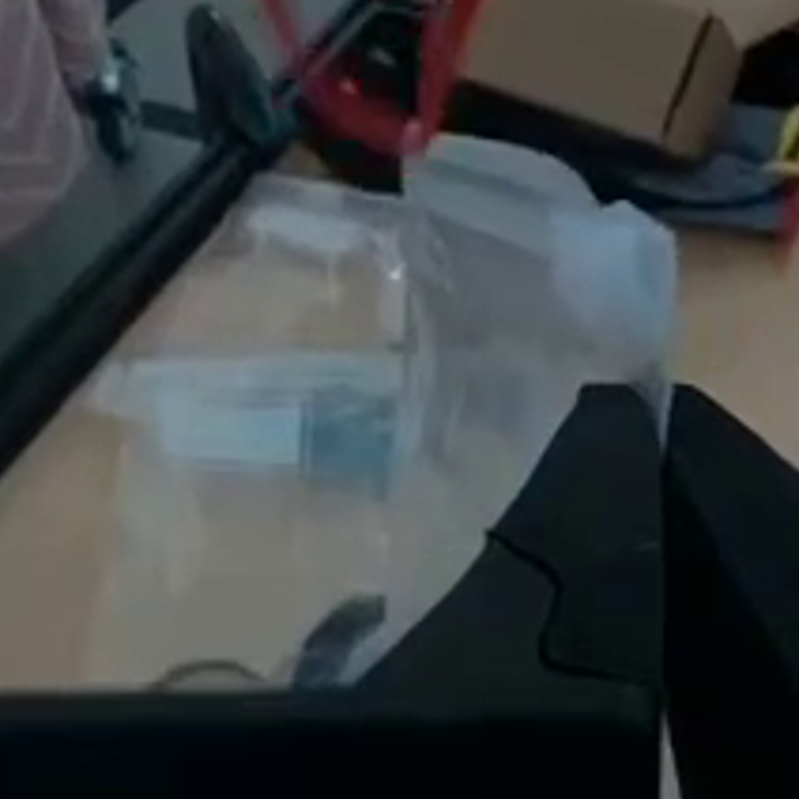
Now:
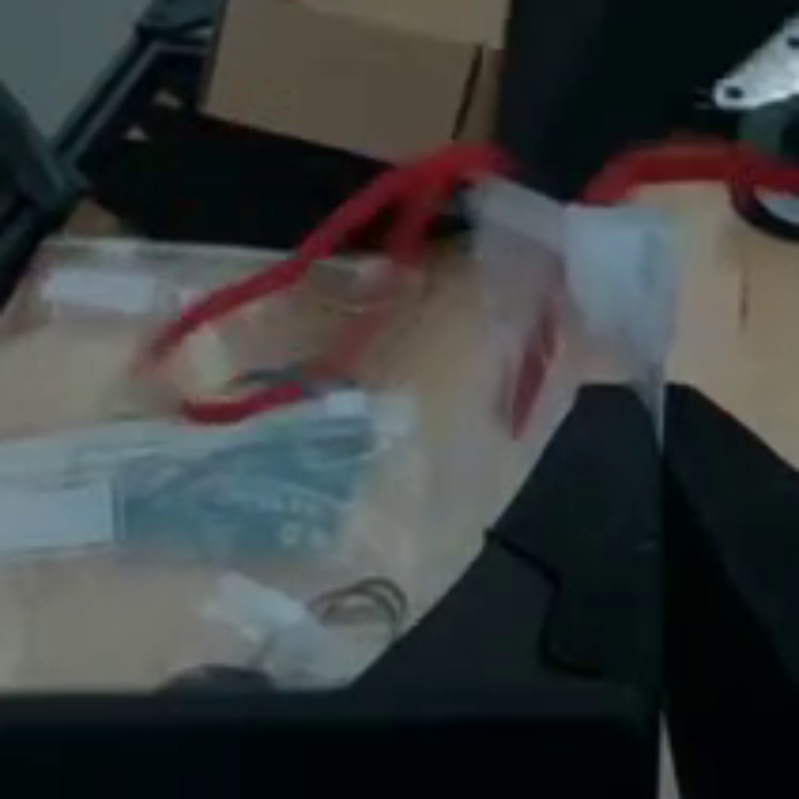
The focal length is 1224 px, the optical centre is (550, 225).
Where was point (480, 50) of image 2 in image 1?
[708, 21]
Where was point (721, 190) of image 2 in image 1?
out of view
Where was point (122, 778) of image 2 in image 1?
on the gripper
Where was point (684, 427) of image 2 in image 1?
on the gripper
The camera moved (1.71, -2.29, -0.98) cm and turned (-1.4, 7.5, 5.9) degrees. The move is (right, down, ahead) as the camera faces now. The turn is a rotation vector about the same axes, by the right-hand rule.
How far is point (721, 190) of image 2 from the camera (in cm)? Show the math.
In image 1: out of view, so can't triangulate
Estimated depth ≈ 57.3 cm
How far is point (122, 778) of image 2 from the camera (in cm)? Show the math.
In image 1: it moves with the camera, so can't triangulate
Estimated depth ≈ 3.5 cm
